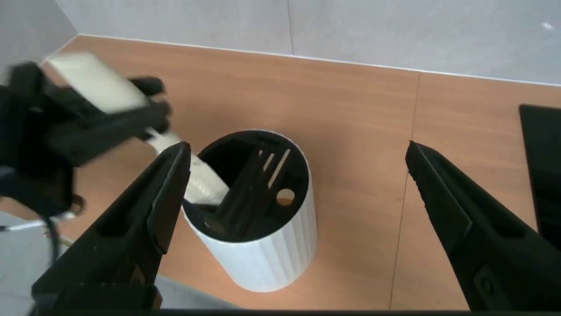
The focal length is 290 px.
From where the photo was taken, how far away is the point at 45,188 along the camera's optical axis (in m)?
0.228

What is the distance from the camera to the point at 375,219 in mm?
437

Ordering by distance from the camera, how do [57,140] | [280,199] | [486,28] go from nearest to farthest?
[57,140], [280,199], [486,28]

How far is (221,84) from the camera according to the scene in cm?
68.7

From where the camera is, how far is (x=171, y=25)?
73.1 centimetres

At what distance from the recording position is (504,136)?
0.489 metres

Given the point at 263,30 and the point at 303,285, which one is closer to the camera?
the point at 303,285

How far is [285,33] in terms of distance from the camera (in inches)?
25.12

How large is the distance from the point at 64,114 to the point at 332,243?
0.358 metres

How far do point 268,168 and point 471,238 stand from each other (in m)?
0.267

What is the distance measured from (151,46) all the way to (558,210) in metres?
0.940

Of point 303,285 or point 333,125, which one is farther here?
point 333,125

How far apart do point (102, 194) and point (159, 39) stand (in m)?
0.464

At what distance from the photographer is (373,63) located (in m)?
0.621

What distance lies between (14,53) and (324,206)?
940mm

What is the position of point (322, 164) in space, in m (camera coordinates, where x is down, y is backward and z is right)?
(0.013, -0.512, 0.076)

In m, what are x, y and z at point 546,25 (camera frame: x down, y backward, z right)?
(-0.212, -0.458, 0.429)

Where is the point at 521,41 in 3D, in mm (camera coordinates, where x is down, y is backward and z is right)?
(-199, -489, 416)

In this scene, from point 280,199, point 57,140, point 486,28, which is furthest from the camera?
point 486,28

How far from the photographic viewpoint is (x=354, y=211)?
1.475ft

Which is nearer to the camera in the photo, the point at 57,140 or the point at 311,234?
the point at 57,140

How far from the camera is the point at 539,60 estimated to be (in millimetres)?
504

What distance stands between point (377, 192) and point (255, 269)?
23.6 cm
